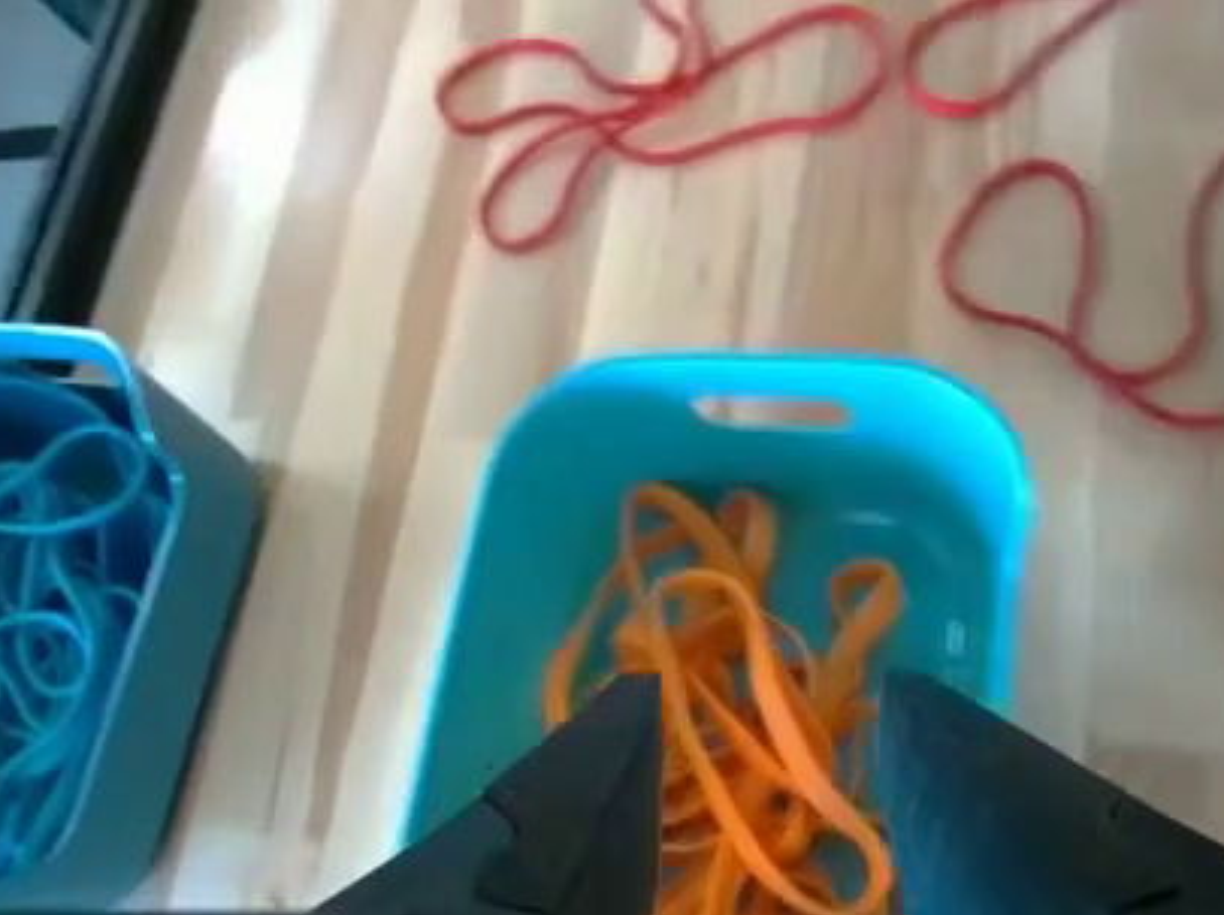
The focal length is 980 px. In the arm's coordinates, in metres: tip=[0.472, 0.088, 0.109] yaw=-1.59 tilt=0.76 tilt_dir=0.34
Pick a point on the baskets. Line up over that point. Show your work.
Baskets: pixel (596, 451)
Going straight down, the gripper lands at: (908, 811)
Gap right in the picture ≈ -0.054 m
Gap up in the picture ≈ 0.072 m
Picture right, in the arm's axes = (cos(yaw), sin(yaw)) = (cos(-1.59), sin(-1.59)) = (-0.019, -1.000)
Picture up, in the arm's axes = (-sin(yaw), cos(yaw)) = (1.000, -0.019)
Move = gap right * picture right + gap up * picture up = -0.054 * (-0.019, -1.000) + 0.072 * (1.000, -0.019) = (0.073, 0.053) m
Goal = tip + move = (0.472, 0.088) + (0.073, 0.053) = (0.545, 0.141) m
Distance to move = sqrt(0.073^2 + 0.053^2) = 0.090 m
Lined up to begin with (within 0.02 m)? 0.090 >= 0.02, so no
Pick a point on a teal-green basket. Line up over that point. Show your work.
Teal-green basket: pixel (974, 484)
Going straight down, the gripper lands at: (908, 811)
Gap right in the picture ≈ 0.022 m
Gap up in the picture ≈ 0.056 m
Picture right, in the arm's axes = (cos(yaw), sin(yaw)) = (cos(-1.59), sin(-1.59)) = (-0.019, -1.000)
Picture up, in the arm's axes = (-sin(yaw), cos(yaw)) = (1.000, -0.019)
Move = gap right * picture right + gap up * picture up = 0.022 * (-0.019, -1.000) + 0.056 * (1.000, -0.019) = (0.056, -0.023) m
Goal = tip + move = (0.472, 0.088) + (0.056, -0.023) = (0.528, 0.065) m
Distance to move = sqrt(0.056^2 + (-0.023)^2) = 0.061 m
Lined up to begin with (within 0.02 m)? 0.061 >= 0.02, so no
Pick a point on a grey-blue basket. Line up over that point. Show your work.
Grey-blue basket: pixel (204, 523)
Going straight down, the gripper lands at: (908, 811)
Gap right in the picture ≈ -0.169 m
Gap up in the picture ≈ 0.074 m
Picture right, in the arm's axes = (cos(yaw), sin(yaw)) = (cos(-1.59), sin(-1.59)) = (-0.019, -1.000)
Picture up, in the arm's axes = (-sin(yaw), cos(yaw)) = (1.000, -0.019)
Move = gap right * picture right + gap up * picture up = -0.169 * (-0.019, -1.000) + 0.074 * (1.000, -0.019) = (0.077, 0.168) m
Goal = tip + move = (0.472, 0.088) + (0.077, 0.168) = (0.549, 0.256) m
Distance to move = sqrt(0.077^2 + 0.168^2) = 0.185 m
Lined up to begin with (within 0.02 m)? 0.185 >= 0.02, so no
